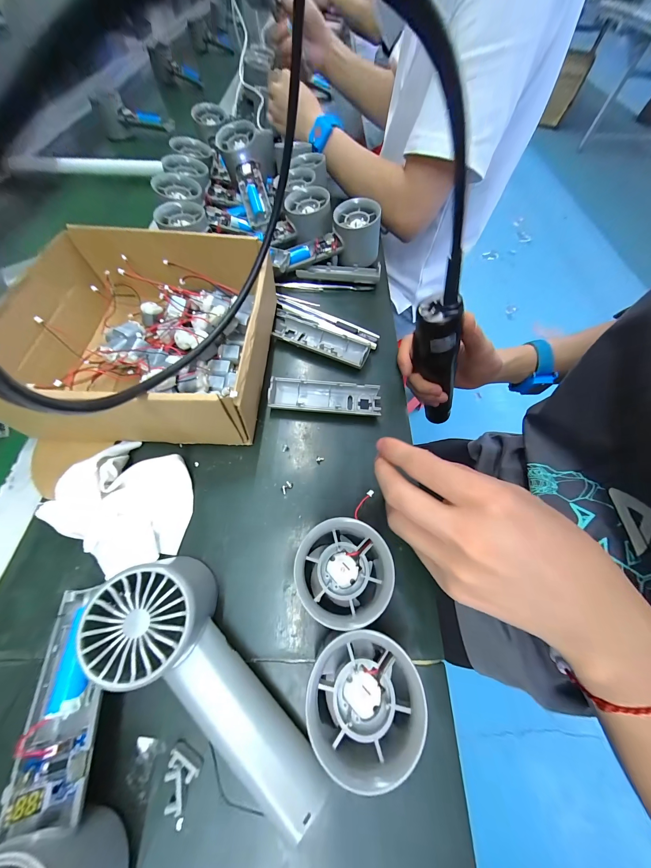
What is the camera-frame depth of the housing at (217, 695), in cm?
14.8
